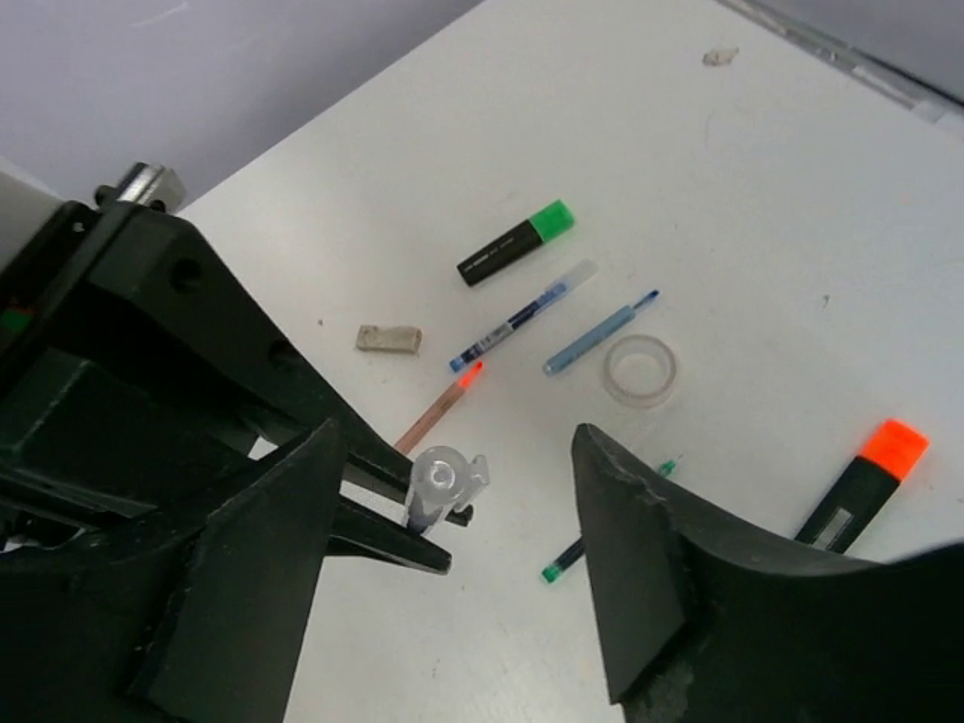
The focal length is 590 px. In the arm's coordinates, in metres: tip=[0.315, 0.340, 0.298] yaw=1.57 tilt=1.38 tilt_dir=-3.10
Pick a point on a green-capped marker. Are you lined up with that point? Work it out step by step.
Green-capped marker: at (515, 243)
Where the gripper would land, going straight down: (581, 586)
Error right in the image ~ -0.031 m
Error up in the image ~ 0.271 m
Image right, in the arm's axes = (cos(yaw), sin(yaw)) = (cos(1.57), sin(1.57)) = (0.001, 1.000)
Image up, in the arm's axes = (-sin(yaw), cos(yaw)) = (-1.000, 0.001)
Move = error right * image right + error up * image up = -0.031 * (0.001, 1.000) + 0.271 * (-1.000, 0.001) = (-0.271, -0.031) m
Goal = tip + move = (0.315, 0.340) + (-0.271, -0.031) = (0.044, 0.309) m
Length of the move = sqrt((-0.271)**2 + (-0.031)**2) = 0.273 m
Lined up (within 0.02 m)? 0.273 >= 0.02, so no
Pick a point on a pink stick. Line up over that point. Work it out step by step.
Pink stick: at (440, 411)
Where the gripper would land, going straight down: (581, 586)
Error right in the image ~ -0.098 m
Error up in the image ~ 0.131 m
Image right, in the arm's axes = (cos(yaw), sin(yaw)) = (cos(1.57), sin(1.57)) = (0.001, 1.000)
Image up, in the arm's axes = (-sin(yaw), cos(yaw)) = (-1.000, 0.001)
Move = error right * image right + error up * image up = -0.098 * (0.001, 1.000) + 0.131 * (-1.000, 0.001) = (-0.131, -0.098) m
Goal = tip + move = (0.315, 0.340) + (-0.131, -0.098) = (0.184, 0.242) m
Length of the move = sqrt((-0.131)**2 + (-0.098)**2) = 0.164 m
Already lined up (within 0.02 m)? 0.164 >= 0.02, so no
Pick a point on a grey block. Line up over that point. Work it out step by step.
Grey block: at (387, 339)
Where the gripper would land, going straight down: (581, 586)
Error right in the image ~ -0.145 m
Error up in the image ~ 0.200 m
Image right, in the arm's axes = (cos(yaw), sin(yaw)) = (cos(1.57), sin(1.57)) = (0.001, 1.000)
Image up, in the arm's axes = (-sin(yaw), cos(yaw)) = (-1.000, 0.001)
Move = error right * image right + error up * image up = -0.145 * (0.001, 1.000) + 0.200 * (-1.000, 0.001) = (-0.200, -0.145) m
Goal = tip + move = (0.315, 0.340) + (-0.200, -0.145) = (0.115, 0.195) m
Length of the move = sqrt((-0.200)**2 + (-0.145)**2) = 0.247 m
Already lined up (within 0.02 m)? 0.247 >= 0.02, so no
